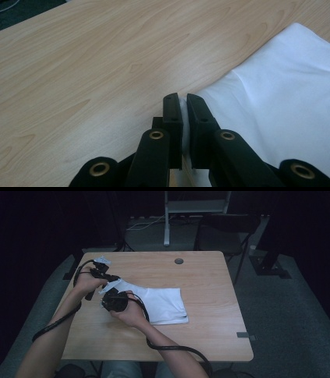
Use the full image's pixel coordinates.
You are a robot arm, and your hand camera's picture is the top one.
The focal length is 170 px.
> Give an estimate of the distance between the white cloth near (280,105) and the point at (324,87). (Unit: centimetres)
6.7 cm.
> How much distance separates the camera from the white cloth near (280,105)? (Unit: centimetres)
21.3 cm.
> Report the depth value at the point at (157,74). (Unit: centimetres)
23.3 cm.
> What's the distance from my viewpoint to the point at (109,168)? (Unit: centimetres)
5.6 cm.
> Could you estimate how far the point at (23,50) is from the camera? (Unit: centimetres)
25.2 cm.
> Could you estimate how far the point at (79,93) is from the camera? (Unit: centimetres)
22.0 cm.
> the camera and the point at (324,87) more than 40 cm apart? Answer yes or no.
No.
